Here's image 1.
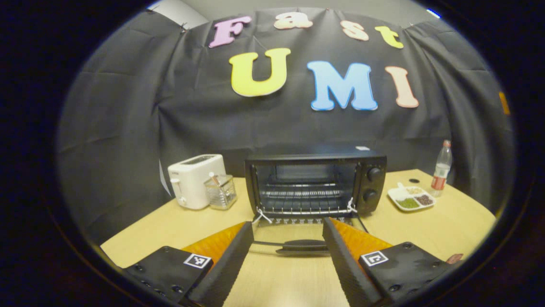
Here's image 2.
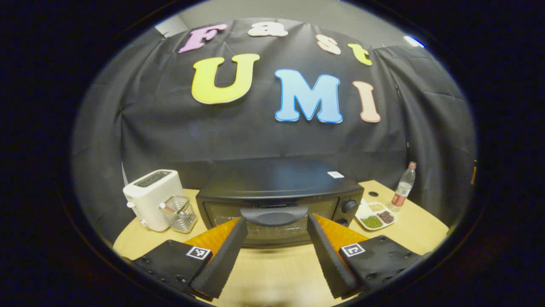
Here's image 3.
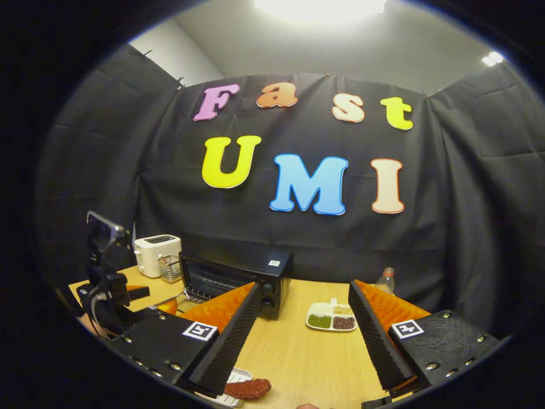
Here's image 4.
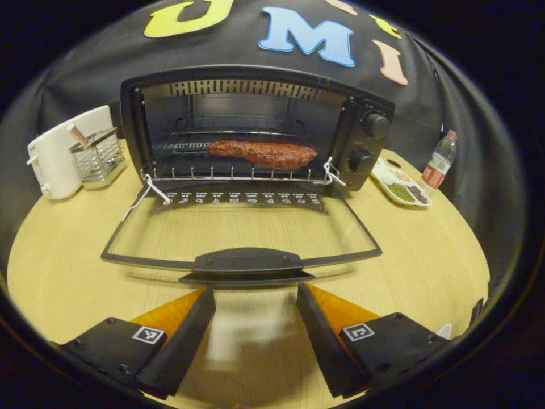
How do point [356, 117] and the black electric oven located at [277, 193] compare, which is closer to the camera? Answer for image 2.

black electric oven located at [277, 193]

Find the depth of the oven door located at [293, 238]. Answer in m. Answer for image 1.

0.339

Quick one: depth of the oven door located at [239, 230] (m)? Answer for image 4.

0.227

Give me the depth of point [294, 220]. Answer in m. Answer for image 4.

0.252

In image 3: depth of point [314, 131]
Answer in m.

0.769

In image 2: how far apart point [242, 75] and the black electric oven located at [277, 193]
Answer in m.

0.652

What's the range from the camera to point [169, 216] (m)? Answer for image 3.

0.920

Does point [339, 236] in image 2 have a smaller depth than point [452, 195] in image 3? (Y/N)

Y

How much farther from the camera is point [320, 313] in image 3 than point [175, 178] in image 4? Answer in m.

0.186

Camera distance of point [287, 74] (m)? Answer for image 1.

0.737

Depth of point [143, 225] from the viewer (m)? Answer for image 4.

0.204

